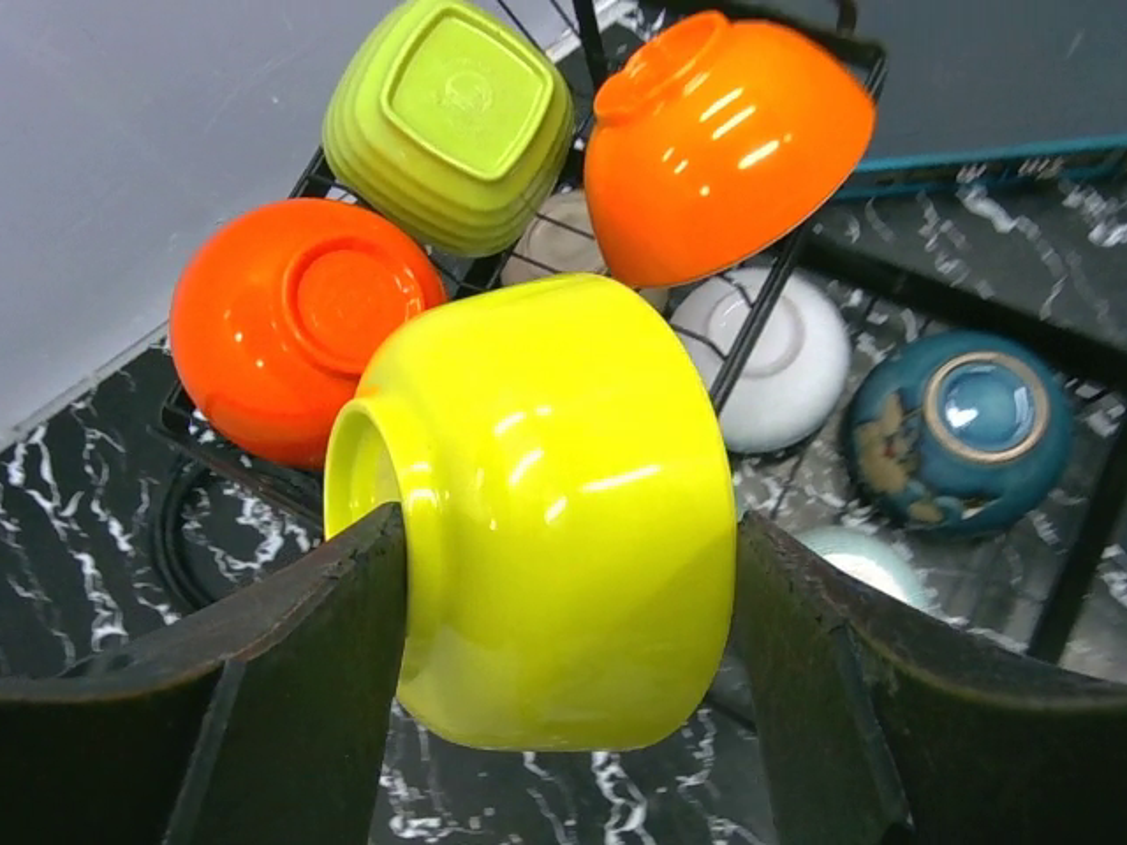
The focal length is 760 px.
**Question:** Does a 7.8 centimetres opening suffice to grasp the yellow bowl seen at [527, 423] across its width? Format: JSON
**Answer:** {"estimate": true}

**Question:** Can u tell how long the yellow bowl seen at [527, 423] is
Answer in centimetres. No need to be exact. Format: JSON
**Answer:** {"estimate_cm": 9}

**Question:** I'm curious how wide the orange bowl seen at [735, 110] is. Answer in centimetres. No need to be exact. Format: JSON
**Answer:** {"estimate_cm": 10}

